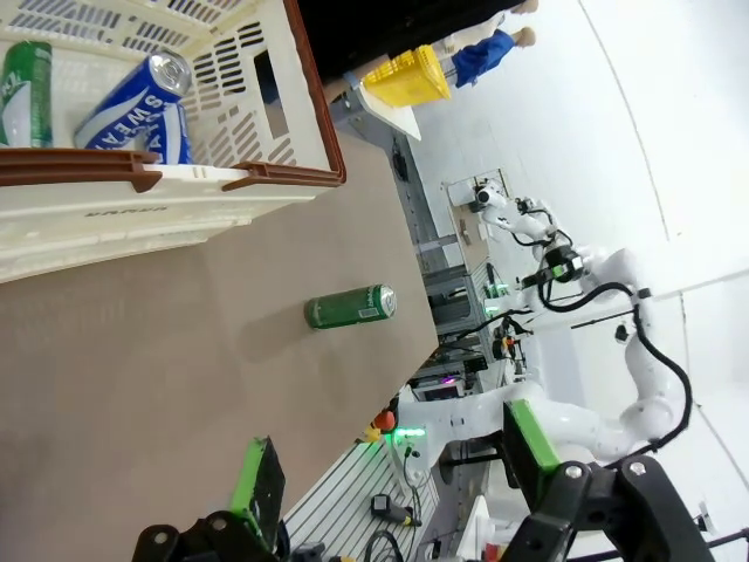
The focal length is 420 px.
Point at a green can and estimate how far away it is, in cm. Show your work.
Location: (372, 303)
Edges: (305, 317), (396, 299)
Span in the image = √((396 − 305)² + (317 − 299)²) = 93 px
Physical span ≈ 14.7 cm
Depth = focal length × physical span ÷ span in the image = 420 × 14.7 ÷ 93 = 66.4 cm
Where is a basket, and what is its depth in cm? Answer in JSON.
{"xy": [412, 79], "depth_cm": 114.3}
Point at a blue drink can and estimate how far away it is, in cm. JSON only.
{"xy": [167, 139], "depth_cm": 39.8}
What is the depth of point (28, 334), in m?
0.261
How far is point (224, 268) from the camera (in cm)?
51.0
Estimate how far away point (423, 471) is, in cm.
109.8
